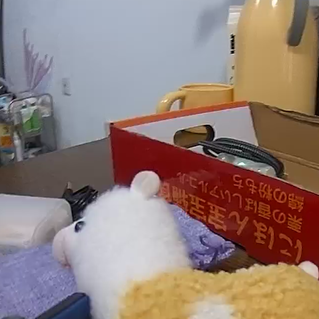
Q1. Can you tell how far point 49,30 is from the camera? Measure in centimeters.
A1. 182.6 centimeters.

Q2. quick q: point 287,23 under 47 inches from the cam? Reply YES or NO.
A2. YES.

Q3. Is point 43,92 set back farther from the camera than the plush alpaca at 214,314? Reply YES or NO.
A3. YES.

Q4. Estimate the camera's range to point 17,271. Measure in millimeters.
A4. 207 millimeters.

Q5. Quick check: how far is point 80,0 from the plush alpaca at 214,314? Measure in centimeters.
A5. 163.8 centimeters.

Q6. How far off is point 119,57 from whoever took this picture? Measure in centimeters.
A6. 134.8 centimeters.

